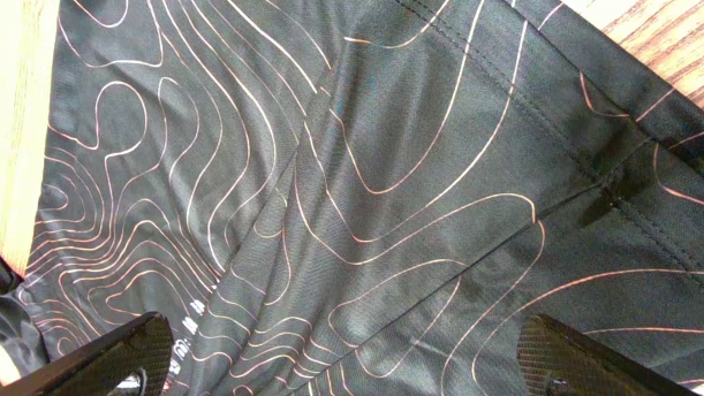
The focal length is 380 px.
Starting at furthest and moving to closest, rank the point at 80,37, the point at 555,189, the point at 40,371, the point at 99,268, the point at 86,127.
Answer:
1. the point at 99,268
2. the point at 86,127
3. the point at 80,37
4. the point at 555,189
5. the point at 40,371

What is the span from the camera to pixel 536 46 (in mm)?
121

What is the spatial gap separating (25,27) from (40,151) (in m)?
0.091

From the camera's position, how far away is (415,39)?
136mm

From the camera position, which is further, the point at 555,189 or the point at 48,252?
the point at 48,252

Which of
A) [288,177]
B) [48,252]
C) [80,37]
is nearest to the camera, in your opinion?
[288,177]

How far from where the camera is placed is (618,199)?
0.124 metres

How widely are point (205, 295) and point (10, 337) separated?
1.283 feet

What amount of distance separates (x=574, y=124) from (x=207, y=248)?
198 mm

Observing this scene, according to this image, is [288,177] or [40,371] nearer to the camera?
[40,371]

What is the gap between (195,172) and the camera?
0.211 meters

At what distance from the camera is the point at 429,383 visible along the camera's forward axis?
184 millimetres

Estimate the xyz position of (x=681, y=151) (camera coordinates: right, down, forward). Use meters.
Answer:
(0.099, -0.014, 0.113)

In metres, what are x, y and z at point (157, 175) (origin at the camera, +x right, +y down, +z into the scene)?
(-0.120, -0.014, 0.227)

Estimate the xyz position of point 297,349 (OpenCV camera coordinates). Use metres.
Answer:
(-0.032, 0.089, 0.219)

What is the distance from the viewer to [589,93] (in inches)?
4.67

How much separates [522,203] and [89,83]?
0.838 ft

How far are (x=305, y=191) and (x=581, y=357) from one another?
0.130 m

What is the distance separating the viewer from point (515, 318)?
0.503ft

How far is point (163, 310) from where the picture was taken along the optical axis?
10.78 inches

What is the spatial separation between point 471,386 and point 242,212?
5.64 inches

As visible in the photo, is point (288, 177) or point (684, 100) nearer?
point (684, 100)

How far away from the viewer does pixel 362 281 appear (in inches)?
7.15
